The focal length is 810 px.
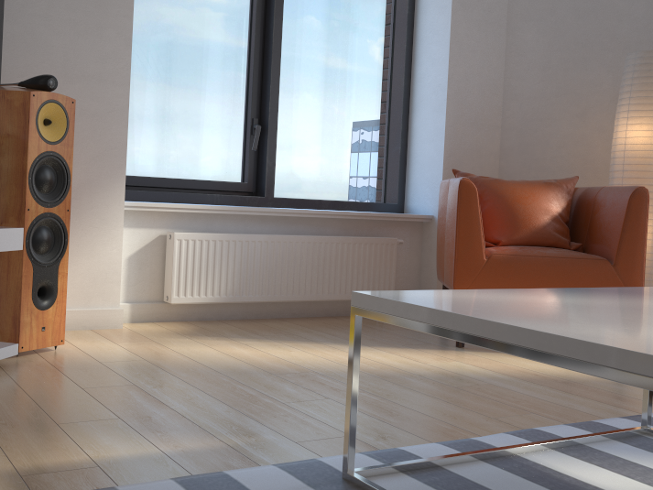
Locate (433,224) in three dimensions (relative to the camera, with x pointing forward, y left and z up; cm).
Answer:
(491, -64, 12)

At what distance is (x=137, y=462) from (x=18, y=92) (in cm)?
164

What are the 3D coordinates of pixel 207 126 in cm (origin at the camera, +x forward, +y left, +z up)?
(449, 67, 66)

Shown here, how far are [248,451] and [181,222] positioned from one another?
7.19 feet

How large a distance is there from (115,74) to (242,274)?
3.93ft

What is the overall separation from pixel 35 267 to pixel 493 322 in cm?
208

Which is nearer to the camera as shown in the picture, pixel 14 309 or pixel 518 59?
pixel 14 309

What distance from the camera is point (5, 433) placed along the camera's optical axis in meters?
2.09

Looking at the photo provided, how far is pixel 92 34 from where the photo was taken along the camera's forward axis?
11.9 feet

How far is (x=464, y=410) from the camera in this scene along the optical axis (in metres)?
2.67

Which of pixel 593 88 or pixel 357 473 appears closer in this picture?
pixel 357 473

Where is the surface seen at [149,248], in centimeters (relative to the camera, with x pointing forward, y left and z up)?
(403, 89, -2)

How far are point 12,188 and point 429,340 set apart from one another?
2.09 metres

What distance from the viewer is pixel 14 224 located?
9.78 feet

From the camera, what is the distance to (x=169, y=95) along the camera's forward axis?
4.36m

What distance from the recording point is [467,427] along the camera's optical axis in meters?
2.47

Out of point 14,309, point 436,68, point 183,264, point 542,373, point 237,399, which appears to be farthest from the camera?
point 436,68

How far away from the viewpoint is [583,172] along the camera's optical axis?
4994 mm

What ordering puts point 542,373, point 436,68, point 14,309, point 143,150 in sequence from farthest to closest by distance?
point 436,68 > point 143,150 > point 542,373 > point 14,309

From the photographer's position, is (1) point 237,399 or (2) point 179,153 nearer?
(1) point 237,399

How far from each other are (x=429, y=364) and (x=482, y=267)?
2.08 ft

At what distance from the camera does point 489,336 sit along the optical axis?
1516 mm

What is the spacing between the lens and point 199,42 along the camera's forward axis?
4.43m
